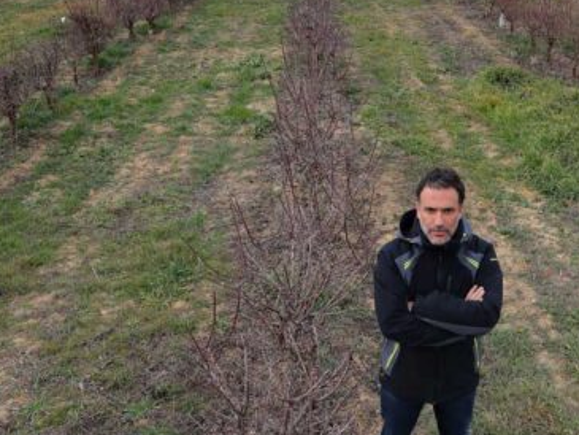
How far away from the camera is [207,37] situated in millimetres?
12755

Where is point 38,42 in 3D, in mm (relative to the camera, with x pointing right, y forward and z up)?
(-4512, 11911, 3183)

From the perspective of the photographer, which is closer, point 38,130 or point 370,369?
point 370,369

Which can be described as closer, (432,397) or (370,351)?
(432,397)

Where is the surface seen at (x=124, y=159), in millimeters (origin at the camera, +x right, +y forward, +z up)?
(-1784, 7156, 637)

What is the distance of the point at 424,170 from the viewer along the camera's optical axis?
6620 millimetres

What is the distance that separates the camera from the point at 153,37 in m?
12.8

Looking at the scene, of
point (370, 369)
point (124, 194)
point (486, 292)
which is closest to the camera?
point (486, 292)

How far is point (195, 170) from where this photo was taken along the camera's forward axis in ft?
22.4

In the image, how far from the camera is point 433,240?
7.43 ft

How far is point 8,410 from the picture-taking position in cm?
372

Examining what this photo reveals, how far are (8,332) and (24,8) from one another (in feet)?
43.7

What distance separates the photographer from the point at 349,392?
9.51ft

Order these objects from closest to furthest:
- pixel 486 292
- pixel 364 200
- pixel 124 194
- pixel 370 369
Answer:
1. pixel 486 292
2. pixel 370 369
3. pixel 364 200
4. pixel 124 194

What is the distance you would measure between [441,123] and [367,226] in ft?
12.3

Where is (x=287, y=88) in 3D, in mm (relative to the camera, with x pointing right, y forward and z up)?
(-9, 6385, 1290)

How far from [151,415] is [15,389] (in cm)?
87

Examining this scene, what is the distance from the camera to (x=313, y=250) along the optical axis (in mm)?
3467

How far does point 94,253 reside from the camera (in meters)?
5.35

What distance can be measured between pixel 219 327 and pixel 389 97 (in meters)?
5.48

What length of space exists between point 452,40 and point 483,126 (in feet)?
15.8

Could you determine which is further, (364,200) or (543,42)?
(543,42)

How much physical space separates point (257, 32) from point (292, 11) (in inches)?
32.3
